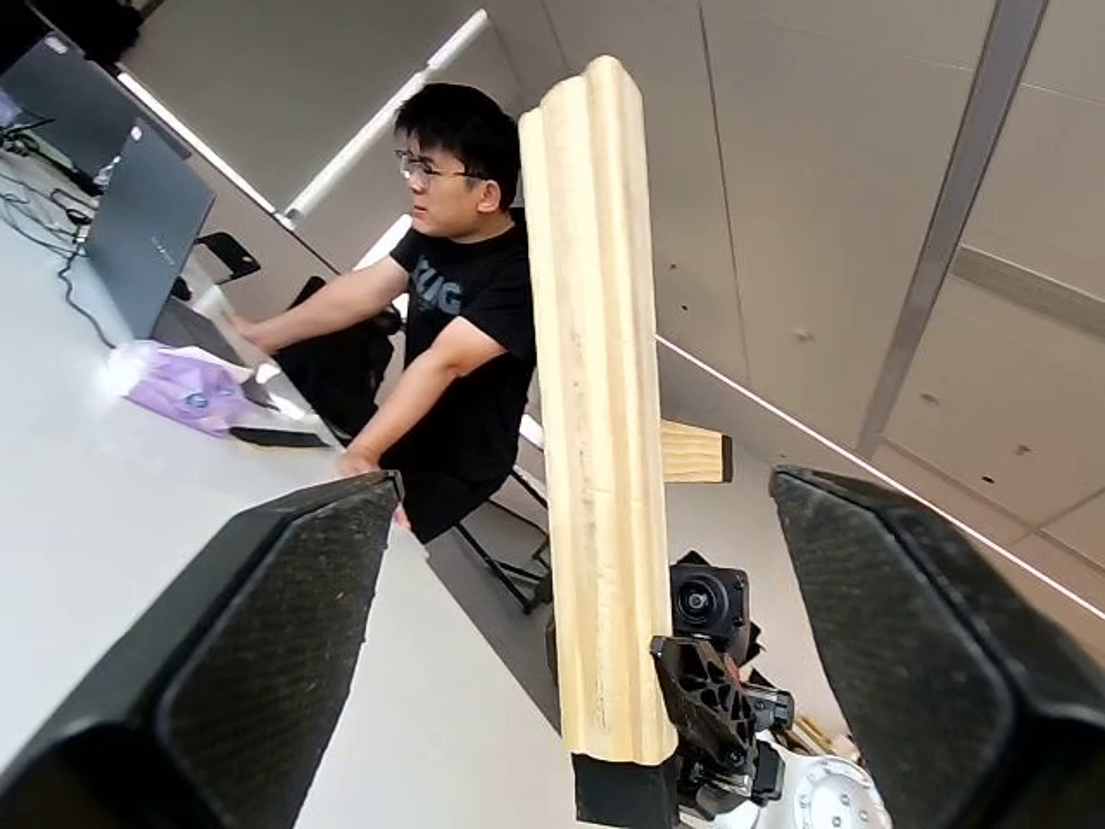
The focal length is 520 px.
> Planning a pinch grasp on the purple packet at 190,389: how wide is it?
roughly 3.0 inches
